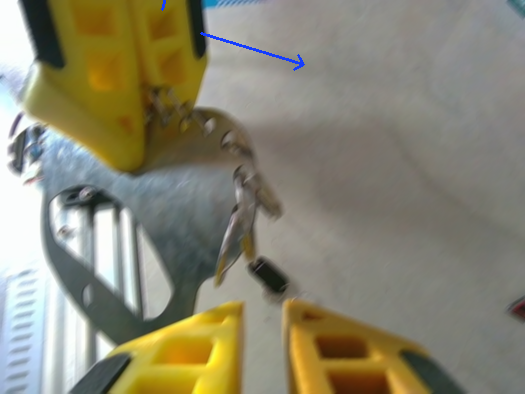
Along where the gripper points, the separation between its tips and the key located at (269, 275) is 0.207m.
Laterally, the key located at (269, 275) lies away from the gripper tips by 0.009m right.
